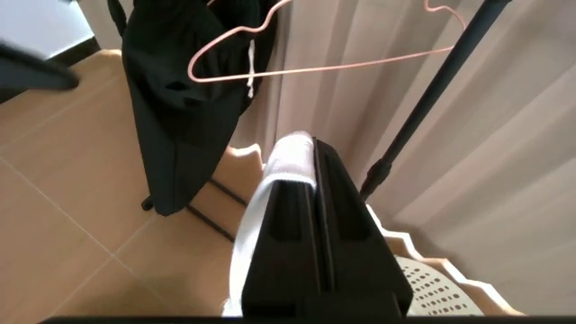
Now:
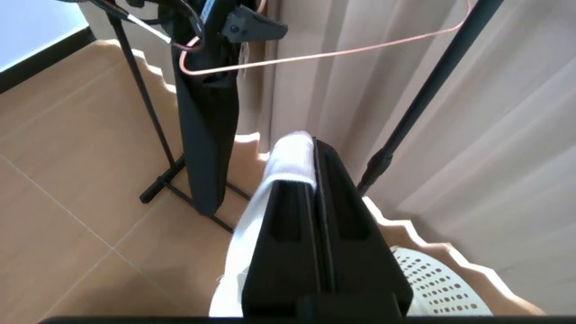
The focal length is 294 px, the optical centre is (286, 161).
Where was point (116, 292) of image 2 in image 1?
[115, 300]
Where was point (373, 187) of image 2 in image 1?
[373, 196]
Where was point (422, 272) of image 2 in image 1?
[421, 282]
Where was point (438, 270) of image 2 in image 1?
[437, 280]
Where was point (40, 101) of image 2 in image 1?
[44, 108]
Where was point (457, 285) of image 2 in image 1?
[456, 295]
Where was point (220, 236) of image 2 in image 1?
[221, 245]
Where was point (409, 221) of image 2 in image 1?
[407, 234]
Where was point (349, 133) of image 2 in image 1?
[349, 144]
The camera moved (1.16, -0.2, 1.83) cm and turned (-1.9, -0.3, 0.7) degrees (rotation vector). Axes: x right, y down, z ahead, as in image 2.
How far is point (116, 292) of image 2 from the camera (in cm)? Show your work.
Match in image 1: (115, 300)
Lens distortion: small
Without the rotation = (115, 300) rotated by (1.9, 0.3, -0.7) degrees = (121, 290)
Shift in x = 121 - 116 = 5 px, too small to triangulate
Estimated depth ≈ 110.8 cm
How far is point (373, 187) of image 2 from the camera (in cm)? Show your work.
Match in image 1: (373, 196)
Lens distortion: small
Without the rotation = (373, 196) rotated by (1.9, 0.3, -0.7) degrees = (375, 185)
Shift in x = 375 - 373 = 2 px, too small to triangulate
Estimated depth ≈ 130.3 cm
